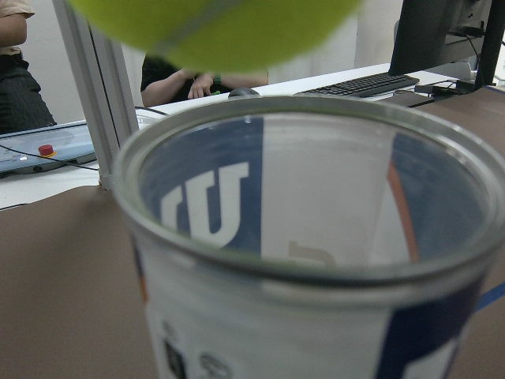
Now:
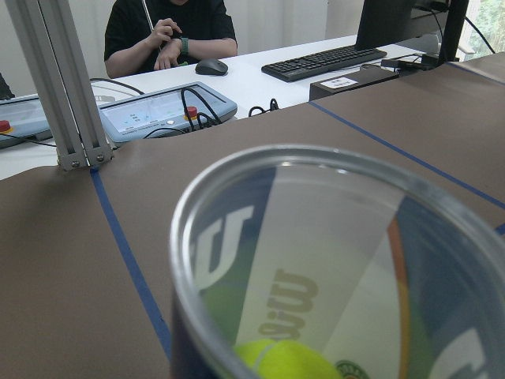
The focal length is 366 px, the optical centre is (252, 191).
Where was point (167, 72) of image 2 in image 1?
[201, 100]
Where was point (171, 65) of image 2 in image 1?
[204, 94]
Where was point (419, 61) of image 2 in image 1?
[453, 86]
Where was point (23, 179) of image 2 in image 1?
[65, 198]
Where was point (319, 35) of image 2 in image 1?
[348, 66]
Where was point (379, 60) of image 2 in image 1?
[412, 86]
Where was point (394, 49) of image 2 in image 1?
[427, 76]
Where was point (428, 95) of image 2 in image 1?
[467, 118]
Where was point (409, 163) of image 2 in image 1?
hidden
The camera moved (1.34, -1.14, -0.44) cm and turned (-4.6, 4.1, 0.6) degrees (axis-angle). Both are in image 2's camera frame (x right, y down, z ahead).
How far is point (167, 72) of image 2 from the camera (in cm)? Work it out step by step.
Same point in image 1: (201, 100)
Lens distortion: small
Without the rotation = (201, 100) rotated by (4.6, -4.1, -0.6) degrees = (171, 67)
Disparity in y = 67 - 72 = -5 px, too small to triangulate
Depth by eye ≈ 118.2 cm
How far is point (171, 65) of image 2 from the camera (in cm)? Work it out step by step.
Same point in image 1: (204, 94)
Lens distortion: small
Without the rotation = (204, 94) rotated by (4.6, -4.1, -0.6) degrees = (174, 61)
Disparity in y = 61 - 65 = -4 px, too small to triangulate
Depth by eye ≈ 137.2 cm
